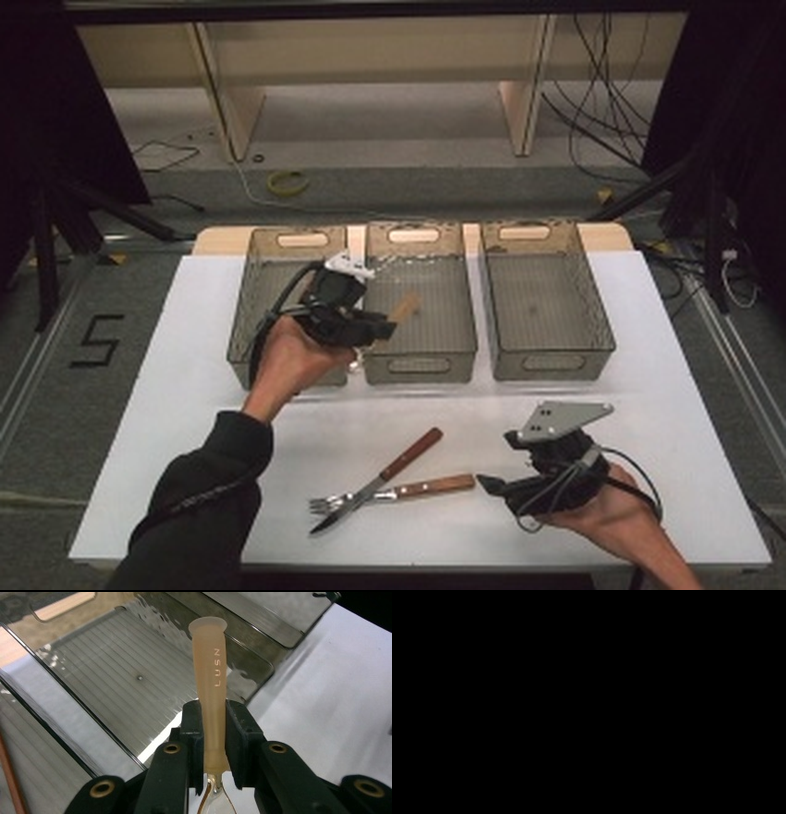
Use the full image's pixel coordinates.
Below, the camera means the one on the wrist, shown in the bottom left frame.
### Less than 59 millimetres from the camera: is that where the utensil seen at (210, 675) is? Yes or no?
no

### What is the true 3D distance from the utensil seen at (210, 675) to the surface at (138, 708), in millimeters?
approx. 170 millimetres

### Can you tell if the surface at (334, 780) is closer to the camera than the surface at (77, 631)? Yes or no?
yes

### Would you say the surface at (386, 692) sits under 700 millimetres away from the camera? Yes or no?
yes

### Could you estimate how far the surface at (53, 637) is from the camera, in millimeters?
approx. 270 millimetres

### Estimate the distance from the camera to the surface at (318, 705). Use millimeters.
approx. 278 millimetres

